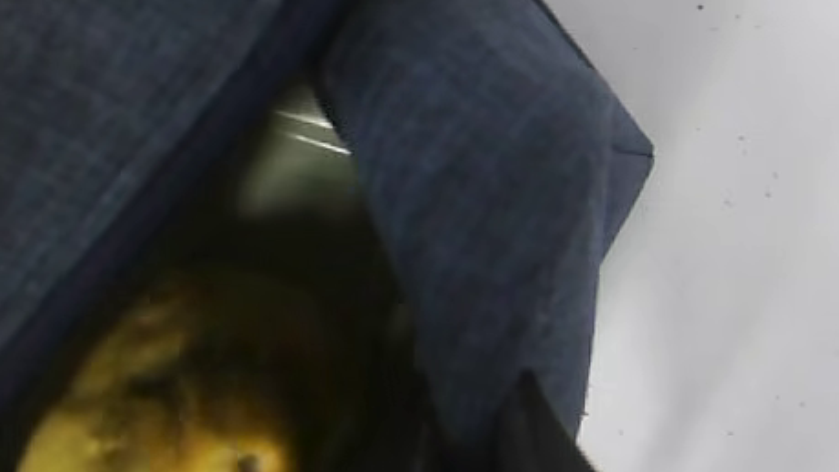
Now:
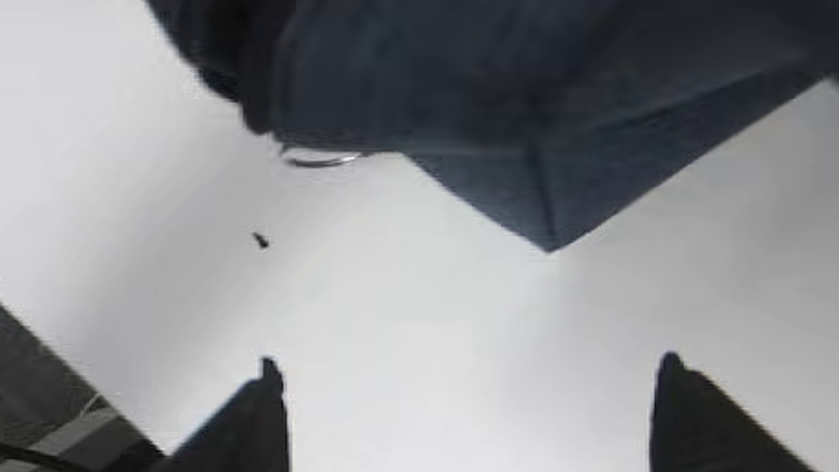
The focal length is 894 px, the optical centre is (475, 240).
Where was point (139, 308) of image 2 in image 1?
out of view
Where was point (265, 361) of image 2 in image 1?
out of view
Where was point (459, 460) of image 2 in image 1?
out of view
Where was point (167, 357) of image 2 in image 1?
out of view
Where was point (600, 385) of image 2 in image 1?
out of view
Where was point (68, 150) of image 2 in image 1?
out of view
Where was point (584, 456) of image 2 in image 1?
out of view
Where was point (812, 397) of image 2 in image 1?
out of view
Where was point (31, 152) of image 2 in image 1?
out of view
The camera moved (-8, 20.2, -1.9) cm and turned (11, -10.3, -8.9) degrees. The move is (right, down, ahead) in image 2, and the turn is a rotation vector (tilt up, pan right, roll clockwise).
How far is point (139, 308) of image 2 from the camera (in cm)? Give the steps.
In image 1: out of view, so can't triangulate
Depth by eye ≈ 32.4 cm
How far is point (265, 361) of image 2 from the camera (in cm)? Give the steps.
In image 1: out of view, so can't triangulate
Depth by eye ≈ 31.2 cm
